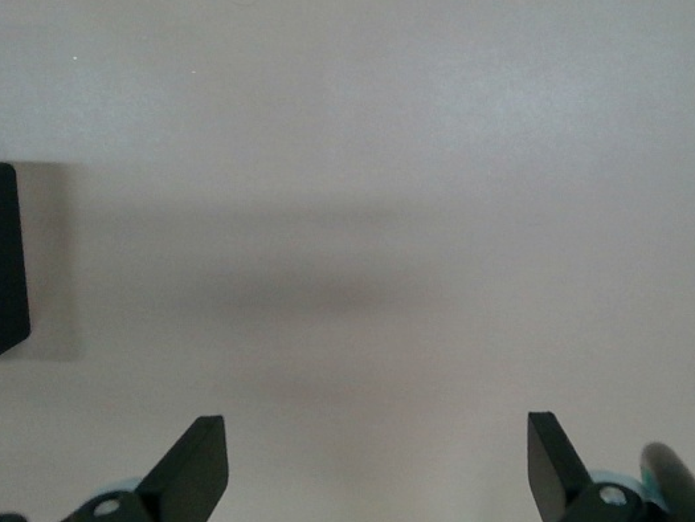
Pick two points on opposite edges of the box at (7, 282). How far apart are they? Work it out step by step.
Actual span ≈ 22.2 cm
Endpoints: (7, 163), (7, 350)
Span in the image = 350 - 163 = 187 px
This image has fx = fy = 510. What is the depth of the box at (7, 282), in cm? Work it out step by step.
Depth = focal length · actual span / span in the image = 510 · 22.2 / 187 = 60.5 cm
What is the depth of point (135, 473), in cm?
68.5
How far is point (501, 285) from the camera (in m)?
0.615
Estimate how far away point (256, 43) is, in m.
0.580
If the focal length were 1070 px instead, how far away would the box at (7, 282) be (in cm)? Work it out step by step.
Depth = focal length · actual span / span in the image = 1070 · 22.2 / 187 = 127.0 cm
